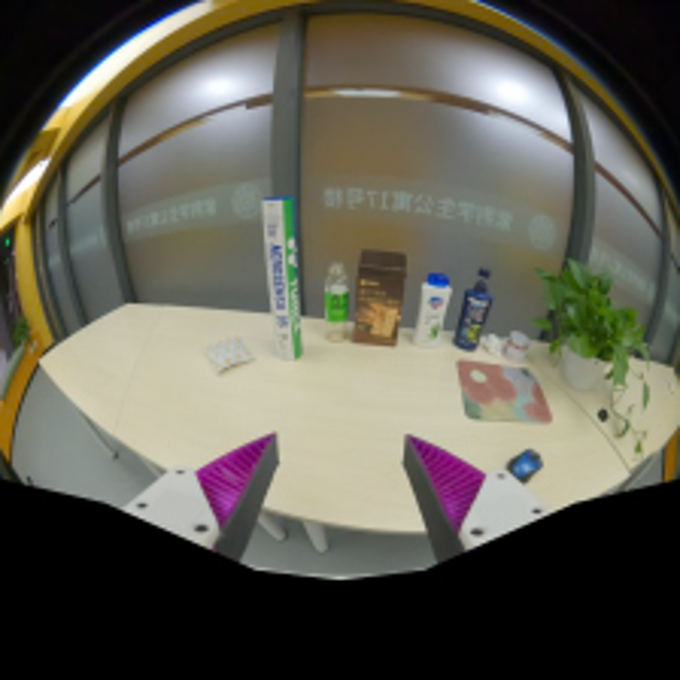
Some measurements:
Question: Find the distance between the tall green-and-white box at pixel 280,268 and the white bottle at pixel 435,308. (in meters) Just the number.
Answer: 0.390

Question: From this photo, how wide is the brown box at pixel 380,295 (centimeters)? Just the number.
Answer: 11.3

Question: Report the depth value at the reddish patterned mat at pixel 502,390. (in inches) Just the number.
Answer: 22.2

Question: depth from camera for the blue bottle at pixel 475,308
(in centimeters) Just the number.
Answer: 62.9

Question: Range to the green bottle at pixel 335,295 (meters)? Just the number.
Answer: 0.662

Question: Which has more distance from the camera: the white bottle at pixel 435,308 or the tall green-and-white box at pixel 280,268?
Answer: white bottle

